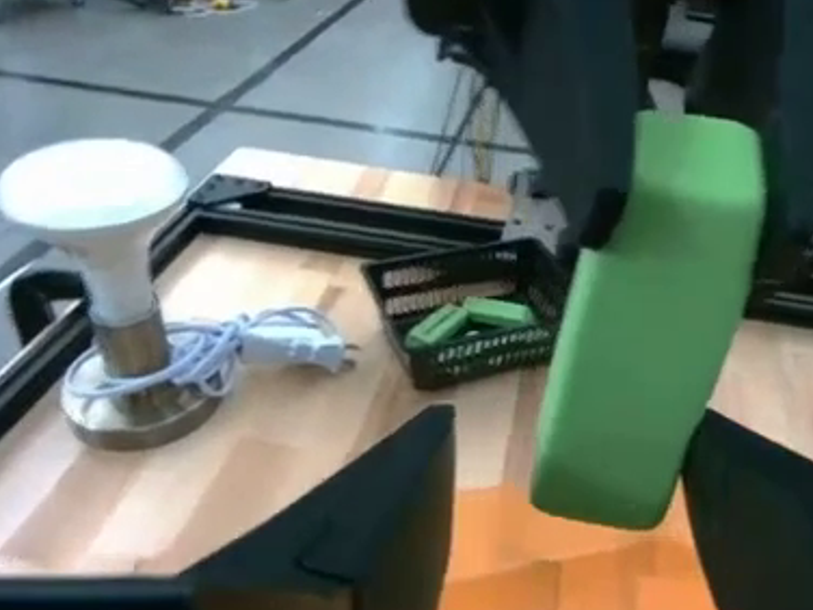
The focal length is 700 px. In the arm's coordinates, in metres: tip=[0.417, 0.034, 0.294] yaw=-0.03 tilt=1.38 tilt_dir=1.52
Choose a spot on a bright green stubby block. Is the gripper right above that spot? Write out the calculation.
Bright green stubby block: pixel (645, 316)
Going straight down, the gripper lands at: (567, 433)
Offset right in the image ~ 0.006 m
Offset up in the image ~ -0.007 m, after correcting for the viewing angle (in raw pixels, the point is above the landing spot)
Image right, in the arm's axes = (cos(yaw), sin(yaw)) = (cos(-0.03), sin(-0.03)) = (1.000, -0.030)
Image up, in the arm's axes = (-sin(yaw), cos(yaw)) = (0.030, 1.000)
Move = offset right * image right + offset up * image up = 0.006 * (1.000, -0.030) + (-0.007) * (0.030, 1.000) = (0.006, -0.007) m
Goal = tip + move = (0.417, 0.034) + (0.006, -0.007) = (0.423, 0.027) m
Length of the move = sqrt(0.006**2 + (-0.007)**2) = 0.009 m
Lined up (within 0.02 m)? 0.009 < 0.02, so yes
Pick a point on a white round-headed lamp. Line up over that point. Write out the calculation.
White round-headed lamp: pixel (109, 241)
Going straight down, the gripper lands at: (567, 433)
Offset right in the image ~ -0.213 m
Offset up in the image ~ 0.254 m
Image right, in the arm's axes = (cos(yaw), sin(yaw)) = (cos(-0.03), sin(-0.03)) = (1.000, -0.030)
Image up, in the arm's axes = (-sin(yaw), cos(yaw)) = (0.030, 1.000)
Move = offset right * image right + offset up * image up = -0.213 * (1.000, -0.030) + 0.254 * (0.030, 1.000) = (-0.205, 0.260) m
Goal = tip + move = (0.417, 0.034) + (-0.205, 0.260) = (0.212, 0.294) m
Length of the move = sqrt((-0.205)**2 + 0.260**2) = 0.331 m
Lined up to begin with (within 0.02 m)? 0.331 >= 0.02, so no
